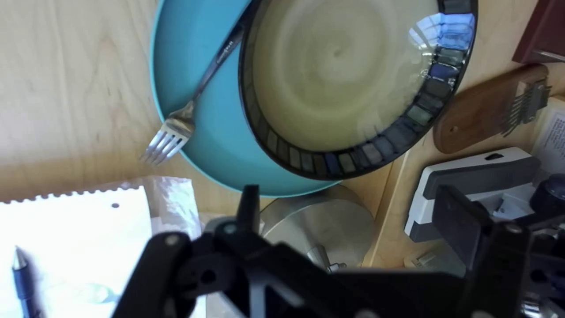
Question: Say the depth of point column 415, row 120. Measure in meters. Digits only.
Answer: 0.300

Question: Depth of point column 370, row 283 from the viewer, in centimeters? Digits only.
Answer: 9.1

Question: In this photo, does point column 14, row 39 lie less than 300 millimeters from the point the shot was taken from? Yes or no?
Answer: Yes

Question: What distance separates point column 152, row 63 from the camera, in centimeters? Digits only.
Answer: 22.4

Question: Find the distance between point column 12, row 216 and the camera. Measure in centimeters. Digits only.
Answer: 24.4

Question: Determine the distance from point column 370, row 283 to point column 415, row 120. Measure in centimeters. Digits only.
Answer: 24.1

